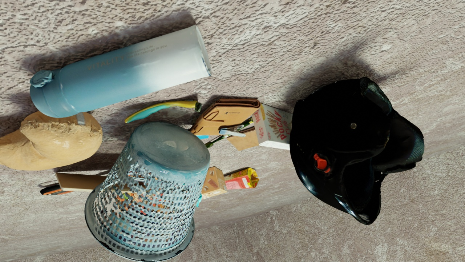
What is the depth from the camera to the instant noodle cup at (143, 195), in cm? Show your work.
Edge pixels: (113, 185), (162, 194)
Actual span across the view: about 14.1 cm
Apparent span = sqrt((162 - 113)^2 + (194 - 185)^2) = 50 px
Focal length: about 330 px
Distance from the camera = focal length * actual span / apparent span = 330 * 14.1 / 50 = 93.1 cm
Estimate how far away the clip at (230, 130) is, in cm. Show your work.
Edge pixels: (219, 130), (244, 127)
Actual span across the view: about 5.1 cm
Apparent span = sqrt((244 - 219)^2 + (130 - 127)^2) = 25 px
Distance from the camera = focal length * actual span / apparent span = 330 * 5.1 / 25 = 67.3 cm
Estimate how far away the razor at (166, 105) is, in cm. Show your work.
Edge pixels: (126, 118), (201, 106)
Actual span across the view: about 13.2 cm
Apparent span = sqrt((201 - 126)^2 + (118 - 106)^2) = 76 px
Distance from the camera = focal length * actual span / apparent span = 330 * 13.2 / 76 = 57.3 cm
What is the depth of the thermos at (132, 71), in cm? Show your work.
Edge pixels: (31, 100), (205, 48)
Actual span across the view: about 22.6 cm
Apparent span = sqrt((205 - 31)^2 + (100 - 48)^2) = 182 px
Distance from the camera = focal length * actual span / apparent span = 330 * 22.6 / 182 = 41.0 cm
